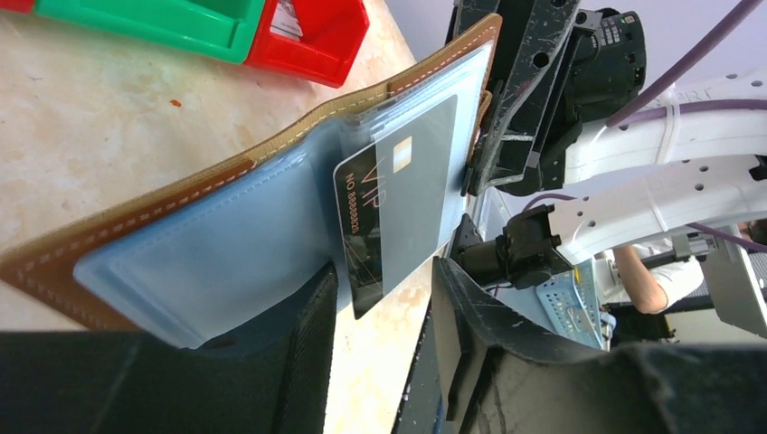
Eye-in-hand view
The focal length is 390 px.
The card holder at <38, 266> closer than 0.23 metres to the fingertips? yes
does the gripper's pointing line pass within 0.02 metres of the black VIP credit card no
